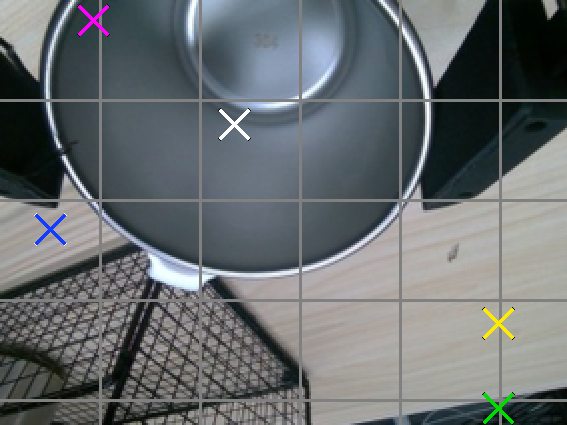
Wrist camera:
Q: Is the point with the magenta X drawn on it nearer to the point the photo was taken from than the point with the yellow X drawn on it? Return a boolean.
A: true
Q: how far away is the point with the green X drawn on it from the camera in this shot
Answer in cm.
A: 168.3 cm
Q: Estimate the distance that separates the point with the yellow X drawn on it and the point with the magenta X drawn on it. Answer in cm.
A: 32.2 cm
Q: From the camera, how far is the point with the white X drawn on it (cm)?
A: 12.4 cm
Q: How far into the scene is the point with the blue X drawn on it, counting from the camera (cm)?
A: 24.3 cm
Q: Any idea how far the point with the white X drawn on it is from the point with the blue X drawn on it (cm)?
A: 18.3 cm
